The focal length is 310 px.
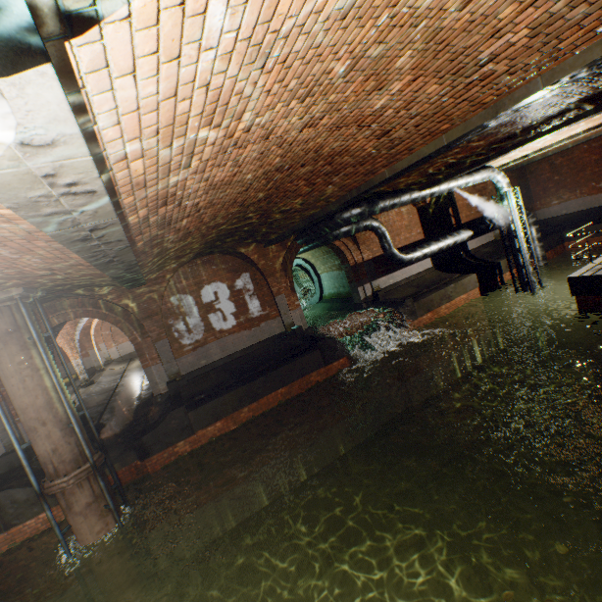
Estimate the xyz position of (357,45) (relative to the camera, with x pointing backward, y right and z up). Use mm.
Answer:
(-2353, 422, 1918)

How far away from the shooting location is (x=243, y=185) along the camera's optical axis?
4.85 m

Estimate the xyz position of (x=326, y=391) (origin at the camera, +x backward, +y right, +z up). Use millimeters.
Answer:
(-12062, 992, -3469)

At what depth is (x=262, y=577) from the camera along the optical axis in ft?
30.2

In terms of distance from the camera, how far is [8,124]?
56cm

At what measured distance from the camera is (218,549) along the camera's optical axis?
1005cm

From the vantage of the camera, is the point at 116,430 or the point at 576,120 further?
the point at 116,430

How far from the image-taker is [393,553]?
9.03 meters

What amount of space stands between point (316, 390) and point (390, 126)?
906 cm

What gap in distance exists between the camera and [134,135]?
79.3 inches

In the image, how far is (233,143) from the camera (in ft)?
10.3

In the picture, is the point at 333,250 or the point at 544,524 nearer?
the point at 544,524

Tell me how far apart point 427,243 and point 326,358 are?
276 inches

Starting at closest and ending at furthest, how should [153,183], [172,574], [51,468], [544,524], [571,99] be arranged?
1. [153,183]
2. [571,99]
3. [51,468]
4. [544,524]
5. [172,574]

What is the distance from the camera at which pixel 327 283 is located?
19.3m

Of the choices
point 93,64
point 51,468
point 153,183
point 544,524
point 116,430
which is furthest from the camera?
point 116,430

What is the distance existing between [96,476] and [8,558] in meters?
4.00

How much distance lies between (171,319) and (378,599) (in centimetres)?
1051

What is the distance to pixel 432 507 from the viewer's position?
9.94 meters

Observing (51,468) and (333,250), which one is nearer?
(51,468)

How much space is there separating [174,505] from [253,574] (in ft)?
10.2

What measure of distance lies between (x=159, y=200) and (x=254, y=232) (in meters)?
6.37

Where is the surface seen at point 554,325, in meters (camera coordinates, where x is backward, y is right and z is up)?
(-17.67, 14.08, -1.32)
